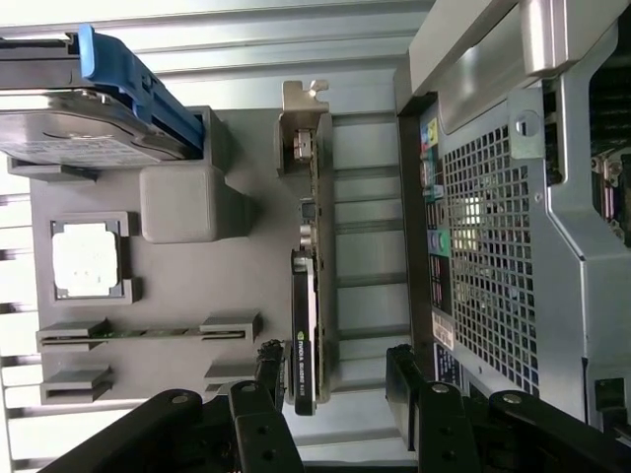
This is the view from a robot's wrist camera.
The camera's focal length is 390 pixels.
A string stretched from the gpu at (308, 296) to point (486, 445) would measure 12.4cm.
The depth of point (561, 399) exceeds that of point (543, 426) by 4.9cm.
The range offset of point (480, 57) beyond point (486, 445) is 11.1cm.
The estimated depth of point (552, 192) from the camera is 13.5cm.
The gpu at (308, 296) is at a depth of 20.8cm.
